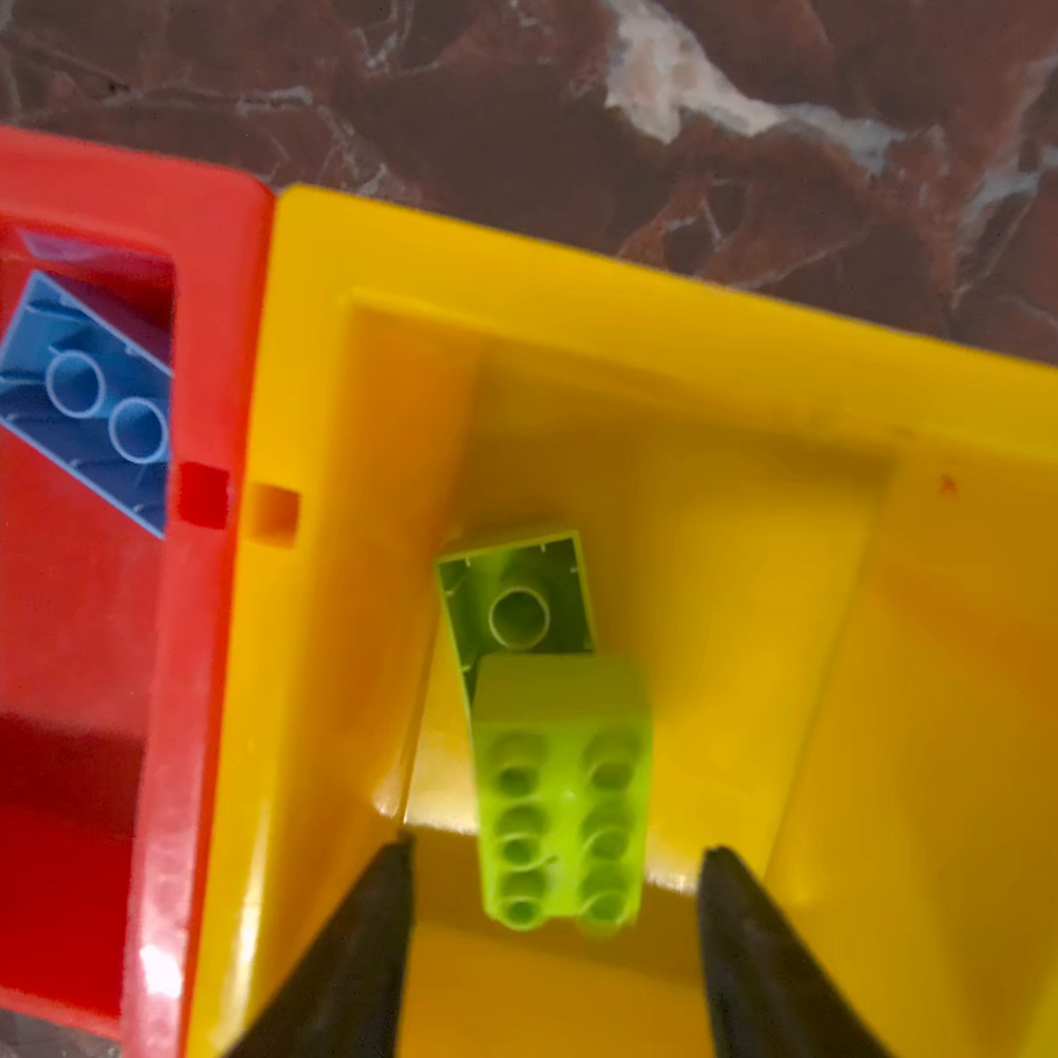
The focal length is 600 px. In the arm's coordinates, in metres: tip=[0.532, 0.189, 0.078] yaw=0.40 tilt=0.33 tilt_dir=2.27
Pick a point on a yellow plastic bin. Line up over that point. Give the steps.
Yellow plastic bin: pixel (1005, 643)
Where the gripper would land: (548, 823)
Offset right in the picture ≈ 0.072 m
Offset up in the picture ≈ 0.035 m
Picture right, in the arm's axes = (cos(yaw), sin(yaw)) = (cos(0.40), sin(0.40)) = (0.921, 0.389)
Picture up, in the arm's axes = (-sin(yaw), cos(yaw)) = (-0.389, 0.921)
Move = offset right × picture right + offset up × picture up = 0.072 × (0.921, 0.389) + 0.035 × (-0.389, 0.921) = (0.053, 0.060) m
Goal = tip + move = (0.532, 0.189) + (0.053, 0.060) = (0.585, 0.249) m
Length of the move = √(0.053² + 0.060²) = 0.080 m
Lined up to begin with (within 0.02 m)? 0.080 ≥ 0.02, so no
